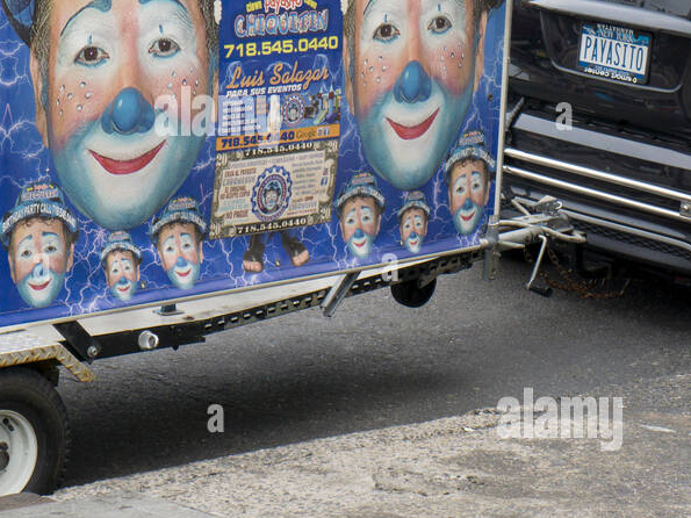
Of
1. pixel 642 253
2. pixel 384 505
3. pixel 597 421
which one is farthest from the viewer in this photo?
pixel 642 253

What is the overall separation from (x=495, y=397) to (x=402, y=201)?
0.92 m

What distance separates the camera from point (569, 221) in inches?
306

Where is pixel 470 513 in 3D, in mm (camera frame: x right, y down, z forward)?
(350, 715, 5299)

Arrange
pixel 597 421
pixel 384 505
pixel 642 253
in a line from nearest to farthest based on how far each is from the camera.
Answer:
pixel 384 505
pixel 597 421
pixel 642 253

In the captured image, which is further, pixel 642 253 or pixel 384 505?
pixel 642 253

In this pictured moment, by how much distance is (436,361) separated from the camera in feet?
24.9

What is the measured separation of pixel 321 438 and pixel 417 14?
4.97 ft

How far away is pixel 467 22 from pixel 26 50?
74.5 inches

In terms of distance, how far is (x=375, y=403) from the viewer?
703 cm

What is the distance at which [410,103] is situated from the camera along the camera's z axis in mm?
6576

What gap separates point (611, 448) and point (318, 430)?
120cm

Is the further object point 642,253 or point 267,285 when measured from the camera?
point 642,253

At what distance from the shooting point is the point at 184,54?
5822mm

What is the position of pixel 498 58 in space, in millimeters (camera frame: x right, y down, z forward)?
(562, -736, 6852)

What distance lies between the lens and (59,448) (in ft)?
18.6

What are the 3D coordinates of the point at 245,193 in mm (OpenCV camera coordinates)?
(-330, -217, 6141)

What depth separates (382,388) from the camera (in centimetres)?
722

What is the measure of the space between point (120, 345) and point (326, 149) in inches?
40.9

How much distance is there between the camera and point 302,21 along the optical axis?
20.2 ft

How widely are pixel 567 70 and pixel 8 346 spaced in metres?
3.38

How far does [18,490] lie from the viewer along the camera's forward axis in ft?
18.3

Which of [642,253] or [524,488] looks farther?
[642,253]
